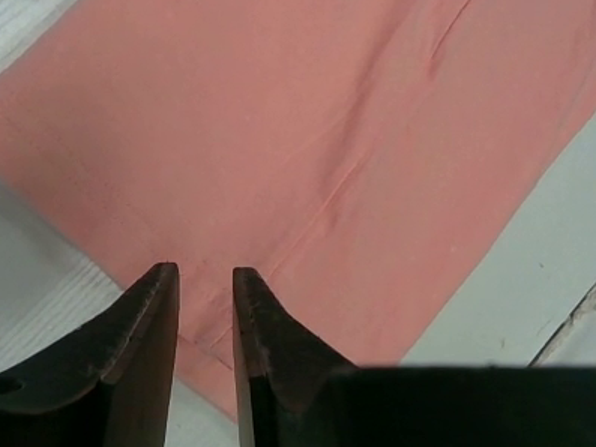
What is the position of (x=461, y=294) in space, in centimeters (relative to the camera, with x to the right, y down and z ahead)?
(8.2, 3.6, 30.9)

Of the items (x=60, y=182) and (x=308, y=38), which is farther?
(x=308, y=38)

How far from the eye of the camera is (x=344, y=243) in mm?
266

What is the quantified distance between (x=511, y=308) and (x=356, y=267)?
108 millimetres

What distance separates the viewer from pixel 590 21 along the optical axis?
1.056ft

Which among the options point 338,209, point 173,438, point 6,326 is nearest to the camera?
point 6,326

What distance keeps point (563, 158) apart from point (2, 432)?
13.21 inches

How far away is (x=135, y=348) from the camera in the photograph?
0.092 m

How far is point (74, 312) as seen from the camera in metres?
0.211

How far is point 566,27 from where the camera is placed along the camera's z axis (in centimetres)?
31.4

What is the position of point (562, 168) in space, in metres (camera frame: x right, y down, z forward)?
(0.141, -0.030, 0.331)

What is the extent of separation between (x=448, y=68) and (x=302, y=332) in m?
0.211

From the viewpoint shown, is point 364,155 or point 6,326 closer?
point 6,326

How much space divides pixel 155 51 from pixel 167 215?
6.1cm

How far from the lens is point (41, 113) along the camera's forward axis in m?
0.193

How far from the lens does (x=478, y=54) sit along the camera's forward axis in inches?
11.32

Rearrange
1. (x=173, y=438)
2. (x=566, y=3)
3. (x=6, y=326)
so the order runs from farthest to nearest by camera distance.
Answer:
(x=566, y=3) → (x=173, y=438) → (x=6, y=326)

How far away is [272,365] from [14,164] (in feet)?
0.483

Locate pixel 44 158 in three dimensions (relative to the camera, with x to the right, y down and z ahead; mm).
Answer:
(-89, -23, 196)

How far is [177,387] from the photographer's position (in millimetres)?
237

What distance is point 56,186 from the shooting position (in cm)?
20.0

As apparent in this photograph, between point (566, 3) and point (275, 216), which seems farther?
point (566, 3)

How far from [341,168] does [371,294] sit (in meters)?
0.062
